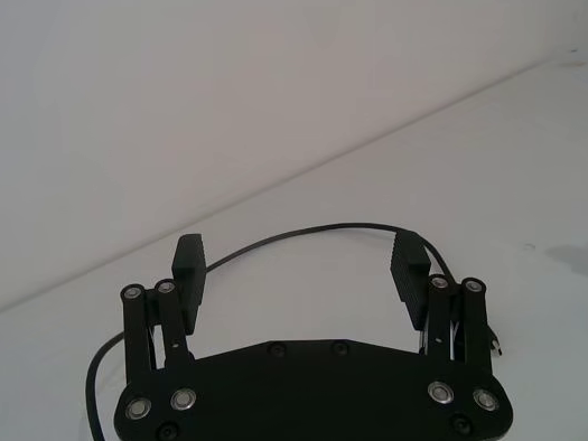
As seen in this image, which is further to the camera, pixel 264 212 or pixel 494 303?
pixel 264 212

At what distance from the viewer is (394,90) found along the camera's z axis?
0.574 meters

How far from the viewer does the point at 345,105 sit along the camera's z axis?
0.540 meters

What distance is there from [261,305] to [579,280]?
23.0 cm

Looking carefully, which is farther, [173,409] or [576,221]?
[576,221]

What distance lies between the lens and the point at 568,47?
73.1 centimetres

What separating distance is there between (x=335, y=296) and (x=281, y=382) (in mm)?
249

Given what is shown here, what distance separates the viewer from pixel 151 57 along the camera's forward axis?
0.394 m

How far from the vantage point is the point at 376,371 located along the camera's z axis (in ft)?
0.359

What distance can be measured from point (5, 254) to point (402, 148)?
1.435 ft

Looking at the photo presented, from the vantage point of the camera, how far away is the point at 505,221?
0.378m

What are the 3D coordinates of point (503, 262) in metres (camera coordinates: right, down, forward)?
(0.157, 0.031, 0.335)

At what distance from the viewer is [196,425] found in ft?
0.319

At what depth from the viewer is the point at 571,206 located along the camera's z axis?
371mm

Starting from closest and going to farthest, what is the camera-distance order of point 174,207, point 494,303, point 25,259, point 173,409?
point 173,409, point 494,303, point 25,259, point 174,207

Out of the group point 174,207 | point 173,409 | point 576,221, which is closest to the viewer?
point 173,409

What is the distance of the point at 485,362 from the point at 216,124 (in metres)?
0.383

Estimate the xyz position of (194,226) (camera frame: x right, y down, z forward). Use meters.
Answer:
(-0.110, 0.007, 0.483)

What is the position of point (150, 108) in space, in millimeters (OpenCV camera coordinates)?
(-136, -107, 412)

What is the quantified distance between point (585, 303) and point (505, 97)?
401 mm

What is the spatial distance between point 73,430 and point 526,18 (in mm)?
754

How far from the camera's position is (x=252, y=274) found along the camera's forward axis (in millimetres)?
399

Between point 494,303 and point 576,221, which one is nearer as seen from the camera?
point 494,303
